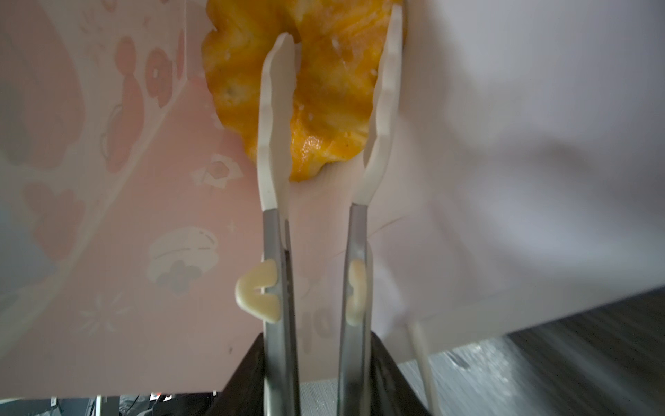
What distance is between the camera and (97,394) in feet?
0.33

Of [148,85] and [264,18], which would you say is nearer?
[264,18]

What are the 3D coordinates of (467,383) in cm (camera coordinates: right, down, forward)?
(6.5, 7.1, 10.1)

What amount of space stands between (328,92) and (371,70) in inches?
0.89

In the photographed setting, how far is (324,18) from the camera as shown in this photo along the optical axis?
105 millimetres

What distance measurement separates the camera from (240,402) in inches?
2.41

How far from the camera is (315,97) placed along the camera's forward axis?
4.78 inches

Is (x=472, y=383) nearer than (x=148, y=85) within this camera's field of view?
Yes

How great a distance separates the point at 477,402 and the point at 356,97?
138mm

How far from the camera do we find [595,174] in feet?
0.20

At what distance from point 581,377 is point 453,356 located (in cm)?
4.2

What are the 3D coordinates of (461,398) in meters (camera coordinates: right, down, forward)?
(0.064, 0.078, 0.103)

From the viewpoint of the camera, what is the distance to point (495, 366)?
92 millimetres

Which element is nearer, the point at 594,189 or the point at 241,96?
the point at 594,189

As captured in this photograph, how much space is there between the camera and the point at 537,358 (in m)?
0.08

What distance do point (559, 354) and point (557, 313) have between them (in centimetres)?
1.2

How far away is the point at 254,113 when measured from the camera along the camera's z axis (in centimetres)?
13.3

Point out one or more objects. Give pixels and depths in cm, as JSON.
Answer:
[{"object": "pastry", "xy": [334, 108], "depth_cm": 12.1}]
